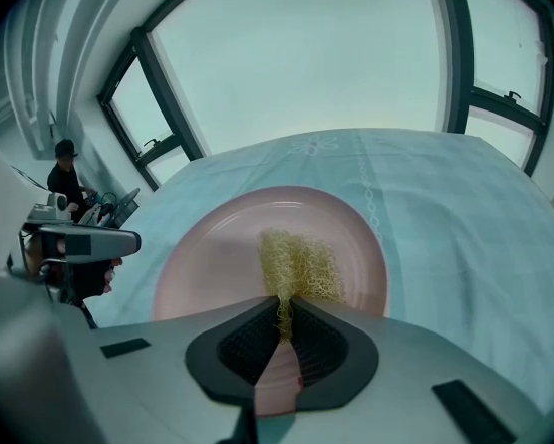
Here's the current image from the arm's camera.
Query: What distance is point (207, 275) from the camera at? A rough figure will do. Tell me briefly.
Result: The distance between the lens and point (207, 275) is 19 cm.
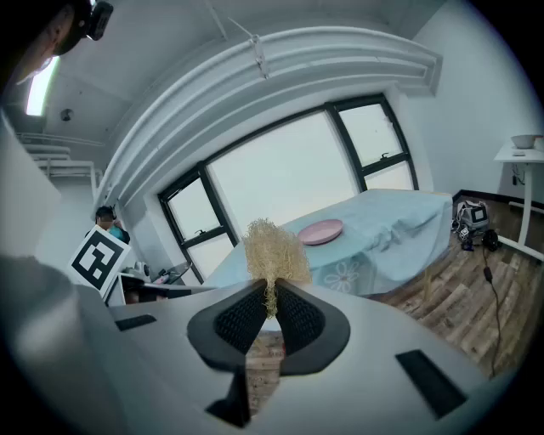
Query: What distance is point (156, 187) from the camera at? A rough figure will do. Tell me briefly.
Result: The distance between the lens and point (156, 187) is 137 cm.
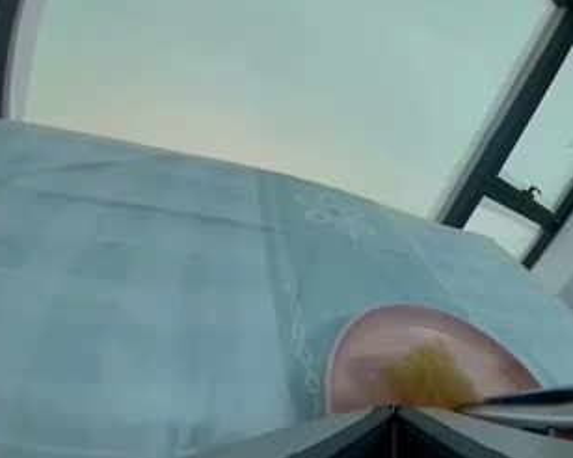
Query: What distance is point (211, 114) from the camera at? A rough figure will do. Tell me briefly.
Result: The distance between the lens and point (211, 114) is 81 cm.
